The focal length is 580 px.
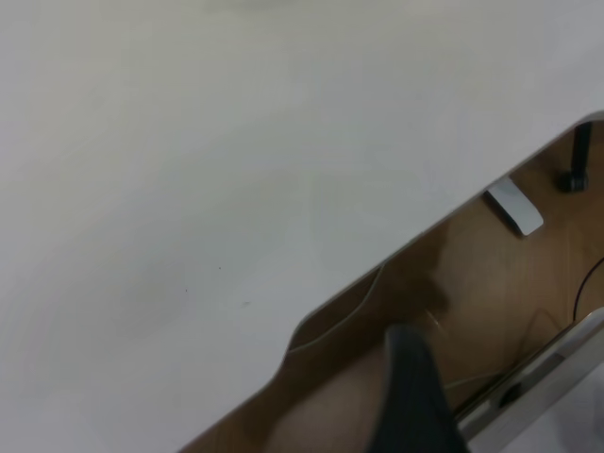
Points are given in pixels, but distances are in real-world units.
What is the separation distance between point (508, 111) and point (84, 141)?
374 mm

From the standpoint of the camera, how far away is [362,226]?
483 millimetres

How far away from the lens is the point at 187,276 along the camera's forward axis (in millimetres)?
465

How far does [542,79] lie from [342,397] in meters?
0.93

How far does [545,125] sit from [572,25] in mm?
116

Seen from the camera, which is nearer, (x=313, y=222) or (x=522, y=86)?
(x=313, y=222)

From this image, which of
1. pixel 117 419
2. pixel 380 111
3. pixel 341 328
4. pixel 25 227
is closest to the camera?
pixel 117 419

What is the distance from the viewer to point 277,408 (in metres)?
1.29

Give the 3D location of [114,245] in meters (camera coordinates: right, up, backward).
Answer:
(-0.158, -0.010, -0.473)

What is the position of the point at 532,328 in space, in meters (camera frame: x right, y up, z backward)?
(0.529, -0.226, -1.376)

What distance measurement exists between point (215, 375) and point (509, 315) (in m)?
1.09

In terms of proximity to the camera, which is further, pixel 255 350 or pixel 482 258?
pixel 482 258

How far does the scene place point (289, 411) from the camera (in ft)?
4.22

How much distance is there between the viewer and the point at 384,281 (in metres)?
1.39

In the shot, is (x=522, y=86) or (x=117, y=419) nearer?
(x=117, y=419)

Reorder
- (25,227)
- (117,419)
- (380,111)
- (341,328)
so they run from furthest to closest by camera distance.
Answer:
(341,328) → (380,111) → (25,227) → (117,419)

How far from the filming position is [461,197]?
494 mm

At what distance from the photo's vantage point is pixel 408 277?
4.589 ft

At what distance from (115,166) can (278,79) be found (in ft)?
0.54

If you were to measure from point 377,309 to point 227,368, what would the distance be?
0.96 meters

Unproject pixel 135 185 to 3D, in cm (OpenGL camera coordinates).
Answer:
(-14.6, 4.1, -49.1)

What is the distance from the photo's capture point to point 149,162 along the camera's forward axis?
497 millimetres

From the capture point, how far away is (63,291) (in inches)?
18.10
